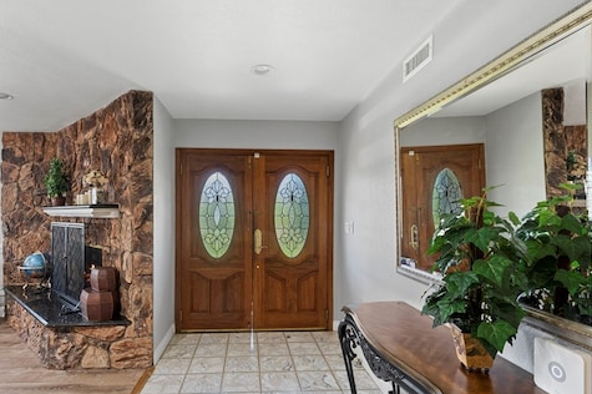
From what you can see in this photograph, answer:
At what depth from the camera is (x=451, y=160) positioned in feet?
6.36

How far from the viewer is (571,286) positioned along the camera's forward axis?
120 centimetres

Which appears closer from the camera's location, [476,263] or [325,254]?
[476,263]

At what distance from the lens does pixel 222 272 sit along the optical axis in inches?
158

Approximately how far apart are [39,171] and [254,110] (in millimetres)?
2964

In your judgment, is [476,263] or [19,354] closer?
[476,263]

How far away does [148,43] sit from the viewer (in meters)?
2.17

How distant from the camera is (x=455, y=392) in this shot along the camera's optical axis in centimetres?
122

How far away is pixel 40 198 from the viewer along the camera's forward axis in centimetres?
438

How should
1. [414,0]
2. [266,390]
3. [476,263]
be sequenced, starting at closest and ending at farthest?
[476,263]
[414,0]
[266,390]

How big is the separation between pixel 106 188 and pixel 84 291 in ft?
3.07

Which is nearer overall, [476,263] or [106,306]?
[476,263]

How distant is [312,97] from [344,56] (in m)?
0.88

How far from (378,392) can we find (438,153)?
6.12ft

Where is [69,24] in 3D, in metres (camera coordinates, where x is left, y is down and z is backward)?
(1.24, -0.94, -1.91)

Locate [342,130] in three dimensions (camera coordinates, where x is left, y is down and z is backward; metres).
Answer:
(-0.50, -0.74, -4.09)

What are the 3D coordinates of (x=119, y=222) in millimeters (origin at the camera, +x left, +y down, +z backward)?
(1581, 229, -3121)

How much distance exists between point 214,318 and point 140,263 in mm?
1317

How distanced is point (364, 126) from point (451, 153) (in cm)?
144

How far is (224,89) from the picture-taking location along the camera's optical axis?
303cm

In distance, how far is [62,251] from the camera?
3.81 m

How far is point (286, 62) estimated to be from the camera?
2530 millimetres

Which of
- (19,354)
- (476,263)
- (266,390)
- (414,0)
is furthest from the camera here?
(19,354)
